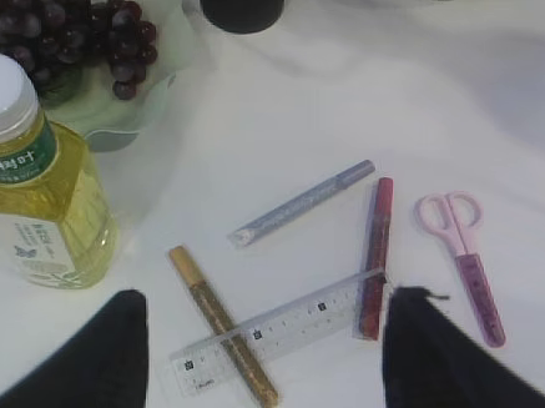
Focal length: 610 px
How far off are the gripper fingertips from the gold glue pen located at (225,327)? Around 32.1 centimetres to the gold glue pen located at (225,327).
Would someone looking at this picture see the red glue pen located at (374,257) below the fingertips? No.
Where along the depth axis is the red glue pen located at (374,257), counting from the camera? I'd say 46.0 centimetres.
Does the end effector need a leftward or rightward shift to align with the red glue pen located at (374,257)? My answer: right.
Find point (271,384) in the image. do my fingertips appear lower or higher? The fingertips are higher in the image.
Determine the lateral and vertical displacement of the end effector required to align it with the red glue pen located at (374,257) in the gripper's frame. The in-plane displacement from the gripper axis to the red glue pen located at (374,257) amounts to 8.5 centimetres right and 15.5 centimetres down.
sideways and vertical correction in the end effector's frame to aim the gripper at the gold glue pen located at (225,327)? To center the gold glue pen located at (225,327) on the tool axis, the gripper moves 2.5 centimetres left and 18.6 centimetres down.
